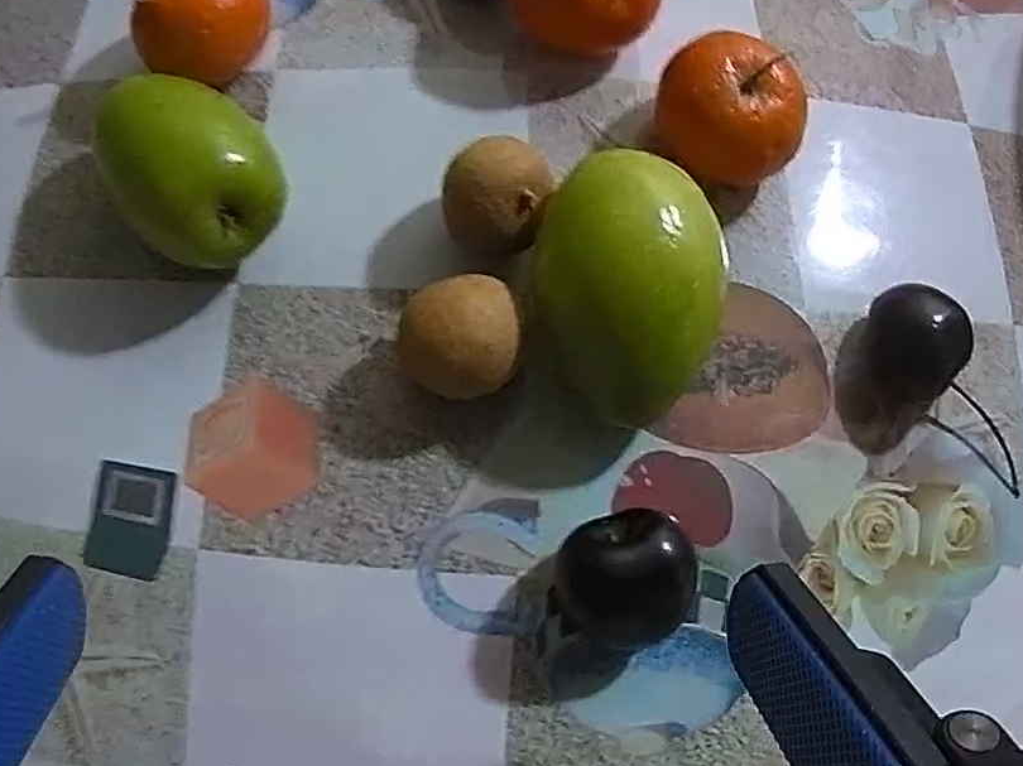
Q1. Does the green mango seen at (628, 247) fit in 80 mm of space side to side? Reply YES or NO.
A1. YES.

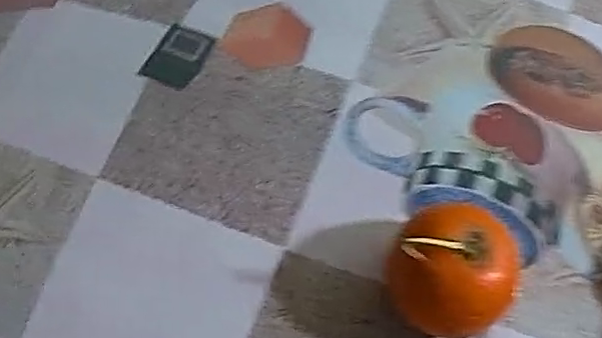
Q2. Does the small orange seen at (457, 258) fit in 50 mm of space side to side? Reply YES or NO.
A2. YES.

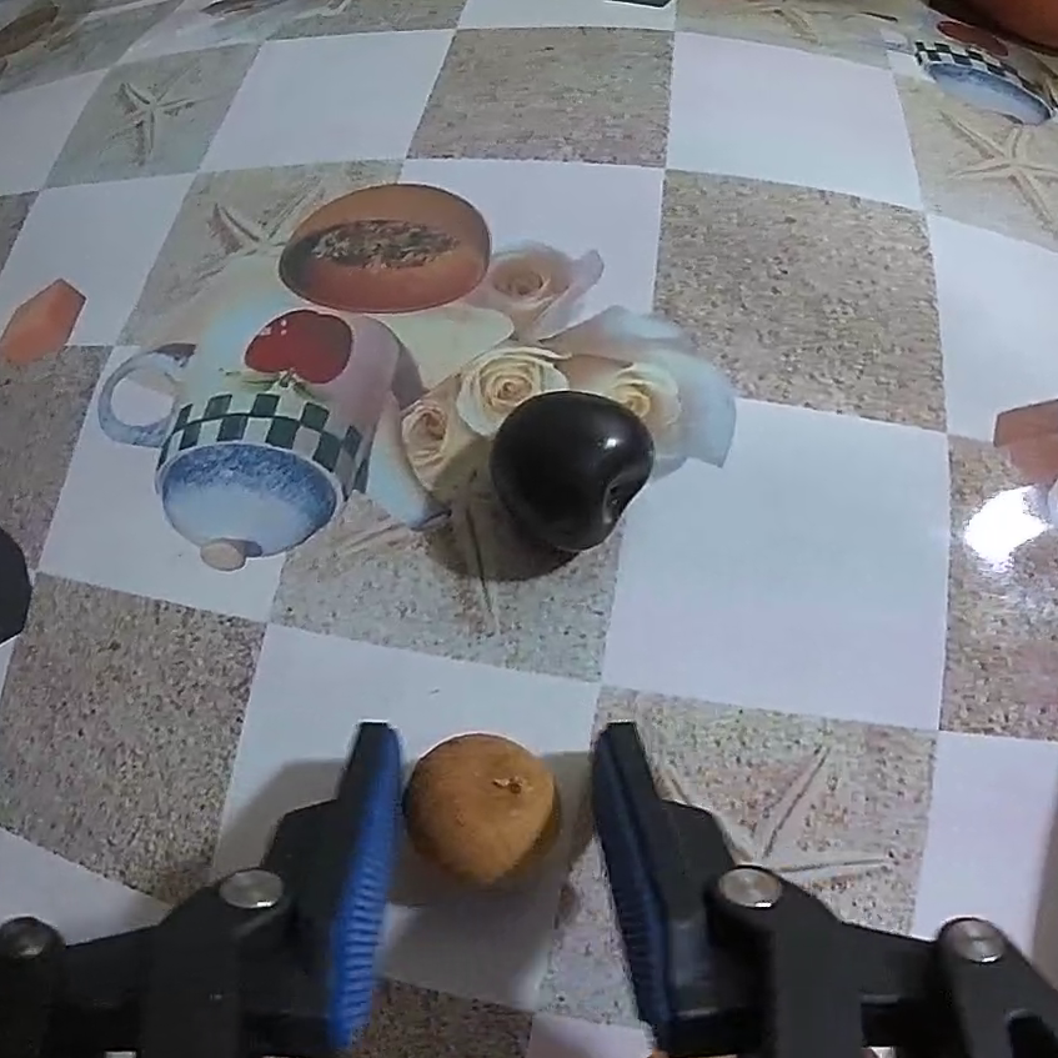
Q3. Does the small brown round fruit seen at (481, 803) fit in 60 mm of space side to side? Reply YES or NO.
A3. YES.

